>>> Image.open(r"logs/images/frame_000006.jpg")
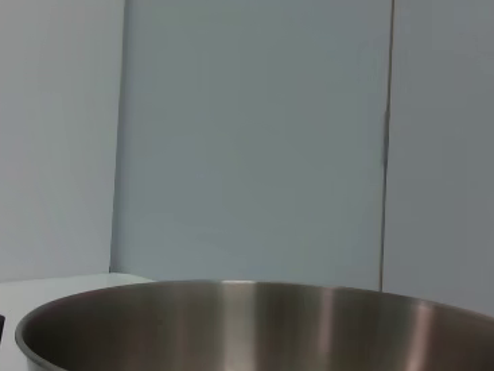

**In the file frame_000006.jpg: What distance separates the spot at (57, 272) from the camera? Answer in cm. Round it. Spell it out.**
Ninety-seven centimetres.

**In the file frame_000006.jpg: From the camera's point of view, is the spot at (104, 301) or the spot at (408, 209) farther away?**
The spot at (408, 209).

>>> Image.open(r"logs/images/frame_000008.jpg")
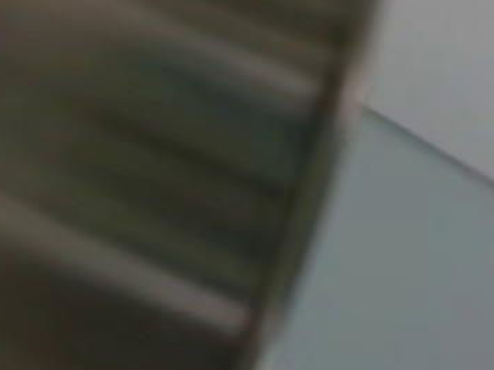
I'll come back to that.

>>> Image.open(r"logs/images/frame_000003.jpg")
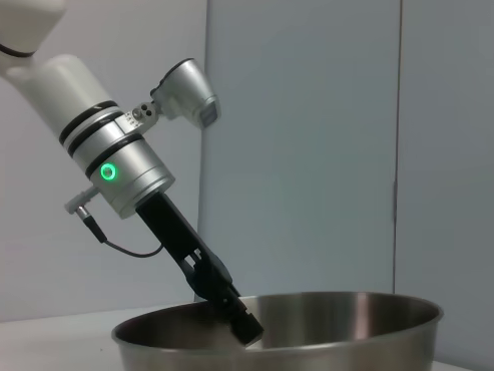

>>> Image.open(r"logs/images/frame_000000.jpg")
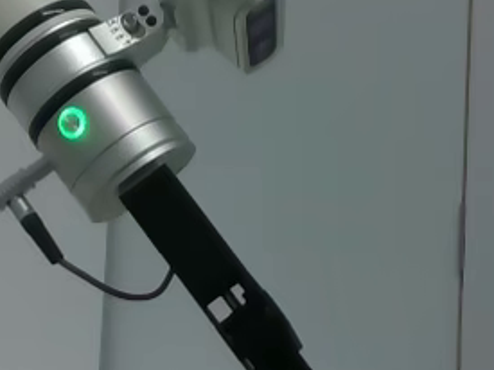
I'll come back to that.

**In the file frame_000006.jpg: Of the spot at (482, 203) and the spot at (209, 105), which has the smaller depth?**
The spot at (482, 203).

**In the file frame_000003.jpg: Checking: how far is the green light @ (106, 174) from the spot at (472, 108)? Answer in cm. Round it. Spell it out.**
Forty centimetres.

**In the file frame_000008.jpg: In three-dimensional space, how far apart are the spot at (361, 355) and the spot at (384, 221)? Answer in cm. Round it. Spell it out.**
Fifteen centimetres.

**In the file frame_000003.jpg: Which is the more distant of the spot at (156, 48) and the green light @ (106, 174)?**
The spot at (156, 48).

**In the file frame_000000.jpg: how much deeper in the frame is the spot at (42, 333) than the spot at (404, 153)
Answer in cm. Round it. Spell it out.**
Twenty-one centimetres.

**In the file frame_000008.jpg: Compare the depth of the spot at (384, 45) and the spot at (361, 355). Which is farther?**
The spot at (384, 45).

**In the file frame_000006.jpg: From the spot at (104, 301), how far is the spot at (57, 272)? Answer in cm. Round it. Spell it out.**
Fifty-eight centimetres.

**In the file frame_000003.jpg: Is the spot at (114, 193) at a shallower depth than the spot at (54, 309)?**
Yep.

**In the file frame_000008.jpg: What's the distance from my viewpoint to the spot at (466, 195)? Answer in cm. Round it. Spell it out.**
Eighty-six centimetres.

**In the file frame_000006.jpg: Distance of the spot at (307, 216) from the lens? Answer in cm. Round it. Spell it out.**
Seventy-nine centimetres.

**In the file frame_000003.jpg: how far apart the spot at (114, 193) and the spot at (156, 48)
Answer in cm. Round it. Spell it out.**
Fifty-five centimetres.

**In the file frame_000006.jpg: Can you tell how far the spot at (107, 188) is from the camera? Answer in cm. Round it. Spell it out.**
One hundred one centimetres.

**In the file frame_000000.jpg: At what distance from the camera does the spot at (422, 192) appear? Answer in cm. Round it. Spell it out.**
Seventy-six centimetres.

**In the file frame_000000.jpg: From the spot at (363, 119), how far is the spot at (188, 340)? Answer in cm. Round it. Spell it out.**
Twenty-seven centimetres.

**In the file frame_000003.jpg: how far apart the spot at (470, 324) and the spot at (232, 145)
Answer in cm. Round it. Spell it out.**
Forty-eight centimetres.

